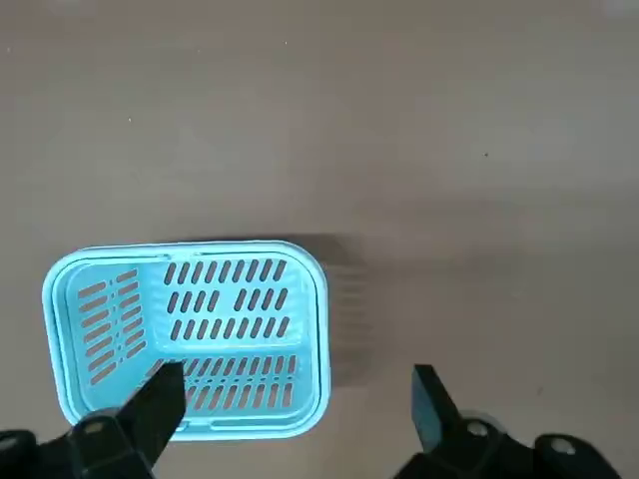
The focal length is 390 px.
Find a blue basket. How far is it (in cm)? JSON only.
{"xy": [236, 309], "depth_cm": 62.1}
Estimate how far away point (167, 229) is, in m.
0.605
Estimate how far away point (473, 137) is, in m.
0.572
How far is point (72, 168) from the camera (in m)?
0.593
